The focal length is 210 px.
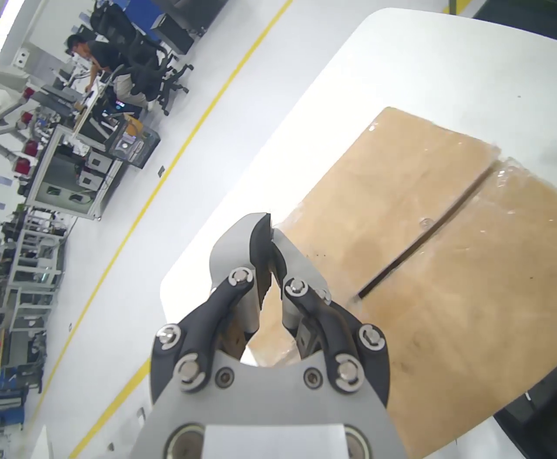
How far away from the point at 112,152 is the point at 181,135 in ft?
2.909

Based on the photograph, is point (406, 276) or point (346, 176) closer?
point (406, 276)

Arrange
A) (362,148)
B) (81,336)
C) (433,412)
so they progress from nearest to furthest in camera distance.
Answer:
1. (433,412)
2. (362,148)
3. (81,336)

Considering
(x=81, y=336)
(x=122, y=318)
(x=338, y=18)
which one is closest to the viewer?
(x=338, y=18)

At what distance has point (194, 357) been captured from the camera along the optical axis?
64 mm

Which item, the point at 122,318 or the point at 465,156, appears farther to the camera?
the point at 122,318

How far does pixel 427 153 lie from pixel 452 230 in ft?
0.247

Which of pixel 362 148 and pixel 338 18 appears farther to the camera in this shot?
pixel 338 18

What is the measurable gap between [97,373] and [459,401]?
304.7cm

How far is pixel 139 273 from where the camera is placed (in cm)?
196.3

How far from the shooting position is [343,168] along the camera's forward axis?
0.755 ft

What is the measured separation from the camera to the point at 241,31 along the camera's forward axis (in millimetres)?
2068

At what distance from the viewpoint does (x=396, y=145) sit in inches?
8.02

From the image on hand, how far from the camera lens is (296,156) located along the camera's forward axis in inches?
18.97

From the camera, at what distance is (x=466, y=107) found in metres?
0.311

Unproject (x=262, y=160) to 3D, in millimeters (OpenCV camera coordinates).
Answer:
(-23, -184, 539)

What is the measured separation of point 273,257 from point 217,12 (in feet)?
12.774

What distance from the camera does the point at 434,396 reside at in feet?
0.477

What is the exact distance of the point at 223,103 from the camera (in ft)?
6.168

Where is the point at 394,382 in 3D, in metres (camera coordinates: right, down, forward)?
(0.101, 0.124, 0.162)

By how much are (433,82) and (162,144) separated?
266.9cm

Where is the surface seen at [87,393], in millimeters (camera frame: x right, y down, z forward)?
(-2012, 1770, 2063)

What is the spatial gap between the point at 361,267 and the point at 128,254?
2.594 meters
